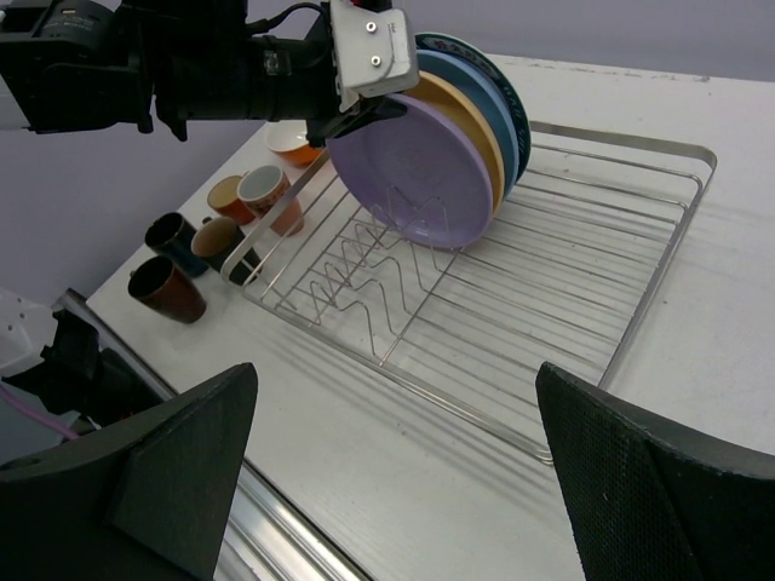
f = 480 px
Query: Which side of centre would the dish rack near x=569, y=279 appear on in a copy of this photo wrongly mirrored left-to-right once, left or right?
[1] right [2] left
Result: 2
Query: Starting from the middle of the photo, should the arm slide left or right to avoid the dish rack near x=569, y=279?
[1] right [2] left
Result: 2
